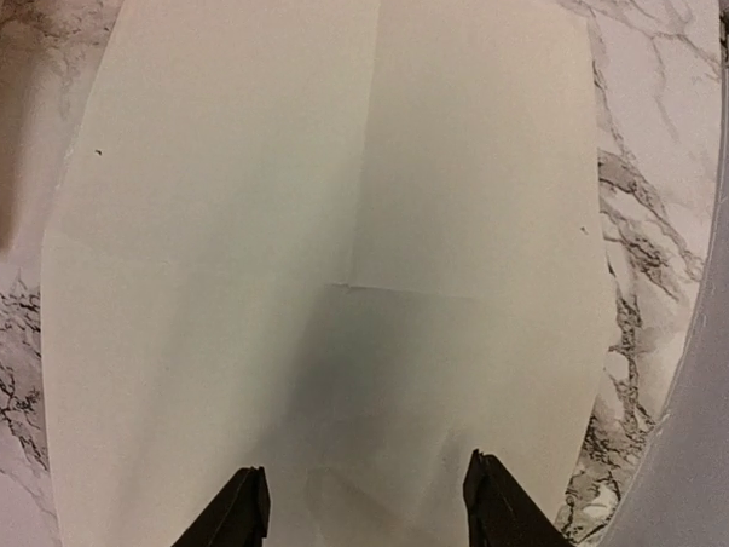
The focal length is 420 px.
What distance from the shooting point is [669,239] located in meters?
0.146

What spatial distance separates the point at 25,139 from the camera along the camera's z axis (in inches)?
4.22

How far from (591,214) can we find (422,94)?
76mm

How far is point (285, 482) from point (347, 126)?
114 millimetres

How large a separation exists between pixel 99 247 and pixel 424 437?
0.120 meters

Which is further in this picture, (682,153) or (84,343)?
(682,153)

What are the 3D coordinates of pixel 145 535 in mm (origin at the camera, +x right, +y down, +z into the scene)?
(-75, 90, 110)

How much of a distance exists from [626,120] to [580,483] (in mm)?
149

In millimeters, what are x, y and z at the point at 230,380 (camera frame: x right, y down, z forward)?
(-40, 32, 118)

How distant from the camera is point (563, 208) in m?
0.137

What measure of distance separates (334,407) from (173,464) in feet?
0.183

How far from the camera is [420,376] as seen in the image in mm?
127

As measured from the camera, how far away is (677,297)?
0.146m

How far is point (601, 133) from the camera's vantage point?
5.56 inches

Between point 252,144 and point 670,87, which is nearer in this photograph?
point 252,144

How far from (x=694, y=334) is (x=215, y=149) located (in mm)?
210

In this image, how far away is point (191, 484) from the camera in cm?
11.4

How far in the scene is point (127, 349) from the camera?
0.369ft

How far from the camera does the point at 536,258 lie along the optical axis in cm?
13.4

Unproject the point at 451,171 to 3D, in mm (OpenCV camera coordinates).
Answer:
(28, -33, 130)
